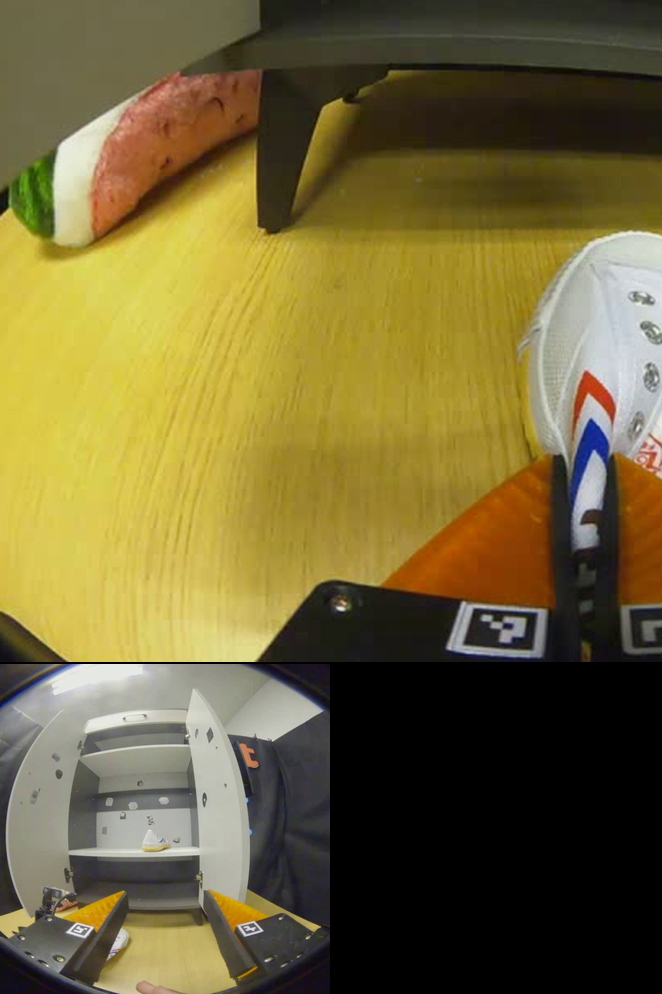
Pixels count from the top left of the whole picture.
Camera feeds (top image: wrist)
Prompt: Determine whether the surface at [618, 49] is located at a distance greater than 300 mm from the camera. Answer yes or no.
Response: no

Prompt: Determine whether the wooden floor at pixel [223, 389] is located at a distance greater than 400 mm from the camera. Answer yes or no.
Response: no

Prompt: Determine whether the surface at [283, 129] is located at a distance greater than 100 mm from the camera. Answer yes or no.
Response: yes

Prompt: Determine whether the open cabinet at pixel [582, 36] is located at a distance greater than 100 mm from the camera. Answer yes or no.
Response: yes

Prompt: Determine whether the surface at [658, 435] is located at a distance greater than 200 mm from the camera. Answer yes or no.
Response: no

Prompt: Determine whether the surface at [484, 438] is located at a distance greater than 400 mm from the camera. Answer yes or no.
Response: no

